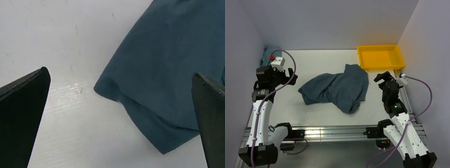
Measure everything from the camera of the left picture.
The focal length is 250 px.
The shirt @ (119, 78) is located 24.6 cm from the end effector's fingertips.
